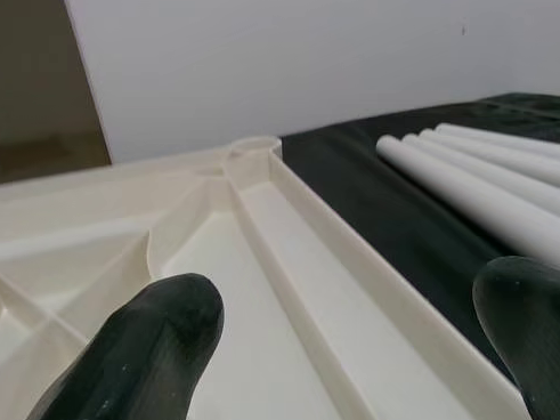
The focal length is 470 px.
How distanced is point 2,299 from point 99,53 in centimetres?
30.9

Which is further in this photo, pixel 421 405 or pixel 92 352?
pixel 421 405

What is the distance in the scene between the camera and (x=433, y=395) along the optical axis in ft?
0.583

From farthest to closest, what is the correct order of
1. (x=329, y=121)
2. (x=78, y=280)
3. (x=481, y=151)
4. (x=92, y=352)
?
(x=329, y=121) > (x=481, y=151) > (x=78, y=280) > (x=92, y=352)

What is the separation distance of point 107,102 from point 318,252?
342mm

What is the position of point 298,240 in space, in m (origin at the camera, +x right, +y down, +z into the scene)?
(0.013, 0.020, 0.310)

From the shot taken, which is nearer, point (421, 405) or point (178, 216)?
point (421, 405)

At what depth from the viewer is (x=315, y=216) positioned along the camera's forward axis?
32.7 centimetres

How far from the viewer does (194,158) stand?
42.2 centimetres

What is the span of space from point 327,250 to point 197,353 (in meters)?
0.211

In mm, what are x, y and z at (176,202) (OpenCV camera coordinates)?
(-84, -6, 386)

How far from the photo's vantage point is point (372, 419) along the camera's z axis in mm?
177

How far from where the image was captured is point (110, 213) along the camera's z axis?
38.0 cm

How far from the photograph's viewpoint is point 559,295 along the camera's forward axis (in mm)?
73

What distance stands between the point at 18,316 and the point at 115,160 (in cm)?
30.7

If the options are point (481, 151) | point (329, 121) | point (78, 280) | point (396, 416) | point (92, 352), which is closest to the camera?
point (92, 352)

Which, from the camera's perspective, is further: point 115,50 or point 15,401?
point 115,50

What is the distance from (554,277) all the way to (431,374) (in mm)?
125

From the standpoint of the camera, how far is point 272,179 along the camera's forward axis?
40.9 cm

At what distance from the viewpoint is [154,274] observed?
28.4 cm

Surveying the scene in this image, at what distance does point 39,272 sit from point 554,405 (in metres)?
0.296

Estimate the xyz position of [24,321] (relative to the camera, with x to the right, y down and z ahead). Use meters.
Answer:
(-0.141, 0.062, 0.263)

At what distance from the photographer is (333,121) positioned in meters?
0.628
